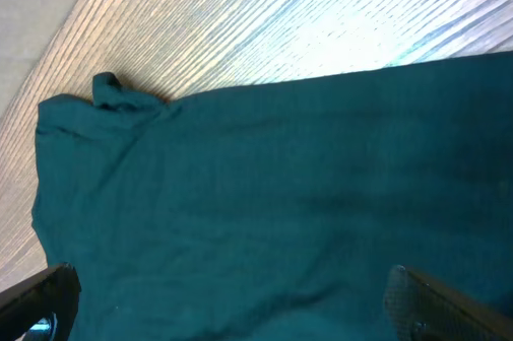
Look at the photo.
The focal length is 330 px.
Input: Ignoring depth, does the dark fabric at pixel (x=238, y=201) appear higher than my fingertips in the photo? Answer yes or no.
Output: Yes.
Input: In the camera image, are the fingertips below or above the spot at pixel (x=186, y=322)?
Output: Above.
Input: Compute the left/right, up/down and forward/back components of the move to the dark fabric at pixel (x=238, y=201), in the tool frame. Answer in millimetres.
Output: Right 5 millimeters, then down 88 millimeters, then forward 187 millimeters.
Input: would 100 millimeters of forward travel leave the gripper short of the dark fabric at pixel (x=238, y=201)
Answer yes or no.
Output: Yes.
